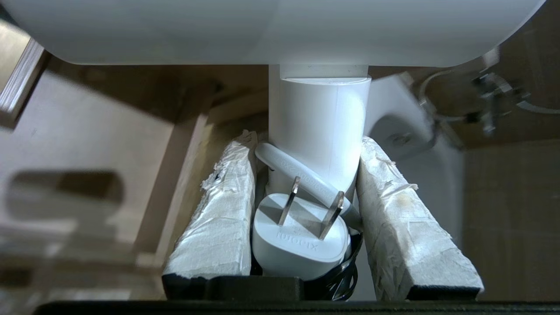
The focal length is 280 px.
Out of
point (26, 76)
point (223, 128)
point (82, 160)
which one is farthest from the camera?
point (223, 128)

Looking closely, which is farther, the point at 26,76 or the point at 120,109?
the point at 120,109

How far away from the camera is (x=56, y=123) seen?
1.691 feet

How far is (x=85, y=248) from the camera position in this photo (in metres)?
0.518

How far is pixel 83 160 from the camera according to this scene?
54.0 cm

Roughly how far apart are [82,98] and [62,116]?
0.049 metres

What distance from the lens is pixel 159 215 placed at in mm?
547

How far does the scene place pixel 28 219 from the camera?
477mm

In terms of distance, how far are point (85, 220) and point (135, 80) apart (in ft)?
1.007

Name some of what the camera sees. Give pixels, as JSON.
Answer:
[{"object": "hair dryer", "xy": [314, 122]}]

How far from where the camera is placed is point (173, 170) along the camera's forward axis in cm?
57.1

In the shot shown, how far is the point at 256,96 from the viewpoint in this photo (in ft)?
1.770

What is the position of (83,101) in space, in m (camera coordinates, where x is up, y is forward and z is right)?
(0.112, 0.549, -0.388)

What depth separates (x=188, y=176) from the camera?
554mm

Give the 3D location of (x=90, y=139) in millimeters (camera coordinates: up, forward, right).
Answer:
(38, 551, -375)

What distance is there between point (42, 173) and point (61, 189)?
0.041 m

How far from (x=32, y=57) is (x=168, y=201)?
0.301 meters
